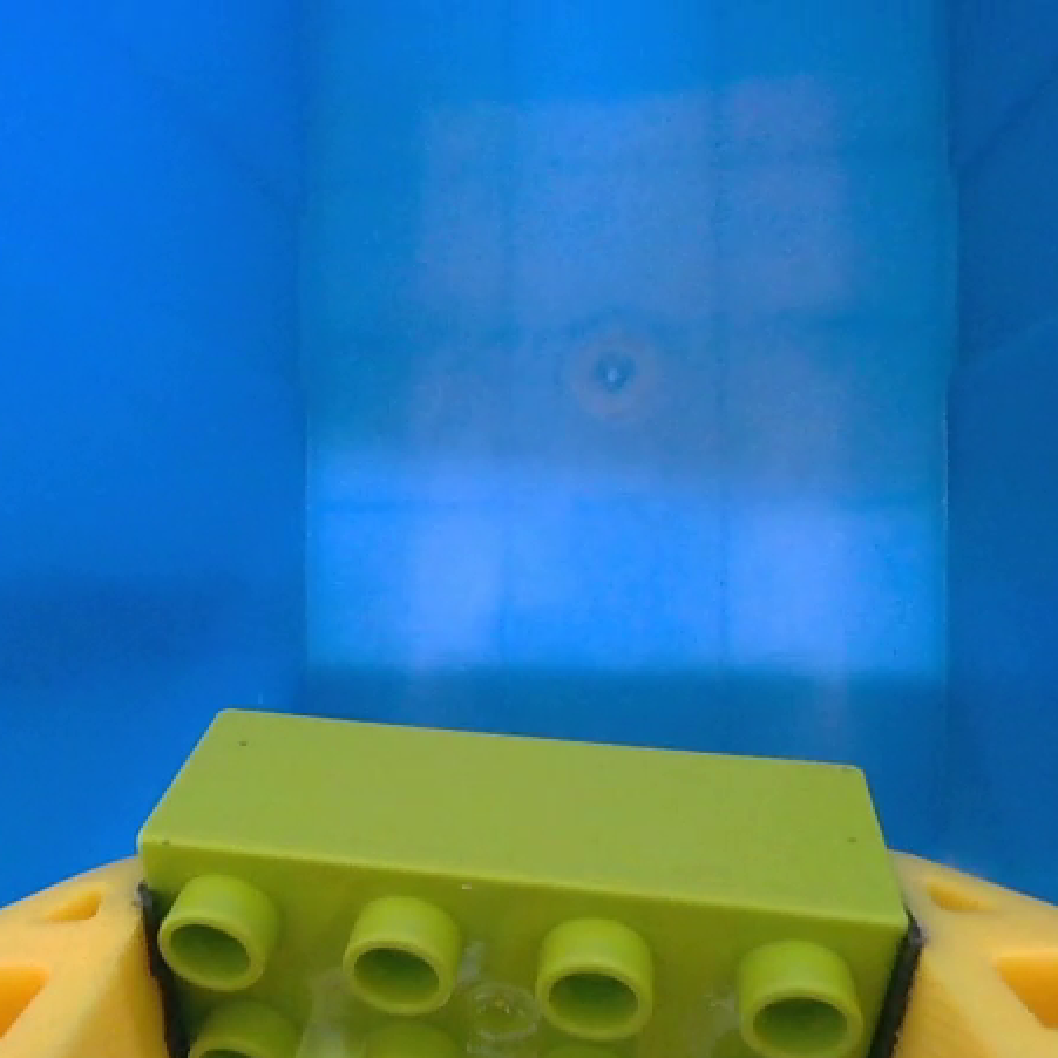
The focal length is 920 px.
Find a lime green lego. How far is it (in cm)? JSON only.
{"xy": [432, 925], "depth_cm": 7.4}
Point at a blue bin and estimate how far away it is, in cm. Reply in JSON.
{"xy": [740, 376], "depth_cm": 17.6}
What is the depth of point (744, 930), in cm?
7.2
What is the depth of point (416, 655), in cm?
18.6
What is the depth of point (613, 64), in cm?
18.1
